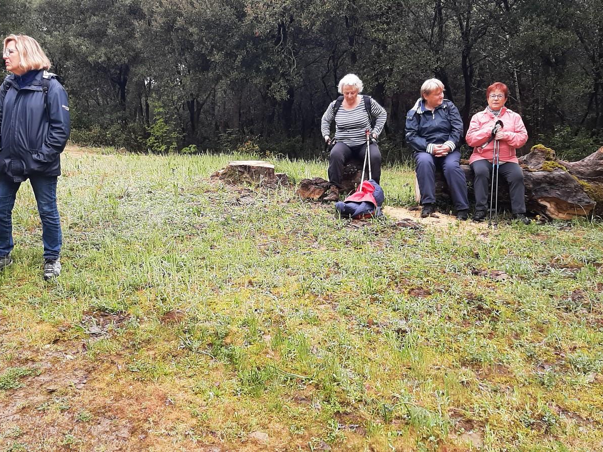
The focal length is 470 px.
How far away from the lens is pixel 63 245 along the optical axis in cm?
436

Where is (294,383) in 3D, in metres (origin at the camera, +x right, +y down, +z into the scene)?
(-0.04, 0.84, 2.52)

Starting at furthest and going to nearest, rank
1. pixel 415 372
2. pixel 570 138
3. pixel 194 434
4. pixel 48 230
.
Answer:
pixel 570 138 > pixel 48 230 > pixel 415 372 > pixel 194 434

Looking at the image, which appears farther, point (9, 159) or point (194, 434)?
point (9, 159)

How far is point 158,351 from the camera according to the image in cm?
280

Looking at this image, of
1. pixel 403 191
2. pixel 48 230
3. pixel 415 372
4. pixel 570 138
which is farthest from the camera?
pixel 570 138

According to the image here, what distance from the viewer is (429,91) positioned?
18.7ft

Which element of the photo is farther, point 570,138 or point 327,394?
point 570,138

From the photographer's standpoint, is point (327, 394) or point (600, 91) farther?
point (600, 91)

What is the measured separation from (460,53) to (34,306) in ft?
51.6

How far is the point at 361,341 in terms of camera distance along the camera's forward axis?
289 cm

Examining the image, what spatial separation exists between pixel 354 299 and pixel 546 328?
1.21 metres

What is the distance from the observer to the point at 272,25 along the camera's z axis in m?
16.1

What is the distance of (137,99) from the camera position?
22.8 metres

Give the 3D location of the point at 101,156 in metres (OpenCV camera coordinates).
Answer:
(-4.27, -1.48, 9.76)

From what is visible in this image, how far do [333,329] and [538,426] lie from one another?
47.0 inches

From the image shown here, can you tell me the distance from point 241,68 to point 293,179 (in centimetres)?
1200

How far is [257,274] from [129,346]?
1.23 meters

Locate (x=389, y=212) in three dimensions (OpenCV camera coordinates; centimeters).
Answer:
(105, -16, 579)

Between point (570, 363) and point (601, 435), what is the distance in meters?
0.58

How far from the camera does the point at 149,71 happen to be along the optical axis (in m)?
19.5

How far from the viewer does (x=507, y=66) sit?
49.0 feet

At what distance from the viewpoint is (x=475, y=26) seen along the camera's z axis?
1524 cm
